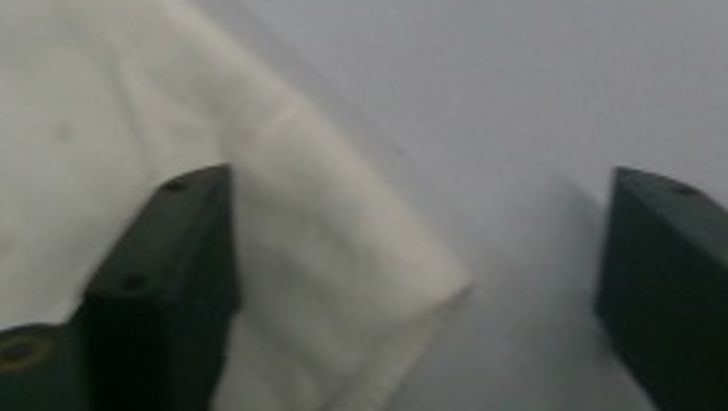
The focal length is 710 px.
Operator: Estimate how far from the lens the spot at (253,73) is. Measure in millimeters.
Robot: 108 millimeters
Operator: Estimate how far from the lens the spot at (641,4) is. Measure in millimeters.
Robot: 115 millimeters
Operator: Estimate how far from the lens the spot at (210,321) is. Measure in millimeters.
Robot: 79 millimeters
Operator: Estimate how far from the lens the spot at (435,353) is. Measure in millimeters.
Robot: 106 millimeters
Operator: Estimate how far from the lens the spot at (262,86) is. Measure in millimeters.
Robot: 106 millimeters
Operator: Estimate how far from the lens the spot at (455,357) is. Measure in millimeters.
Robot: 106 millimeters
